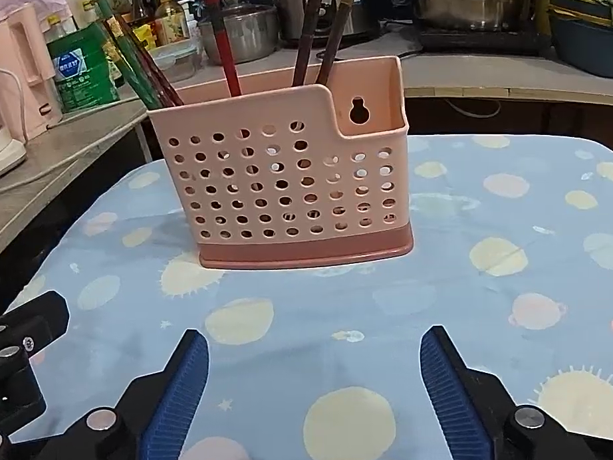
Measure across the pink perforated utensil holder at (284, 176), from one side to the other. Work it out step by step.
Actual size ≈ 16.2 cm
Opposite edges: (272, 70), (299, 266)
Apparent size = √((299 − 272)² + (266 − 70)²) = 198 px
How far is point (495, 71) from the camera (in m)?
0.62
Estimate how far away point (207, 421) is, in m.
0.23
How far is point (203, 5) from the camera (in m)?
1.12
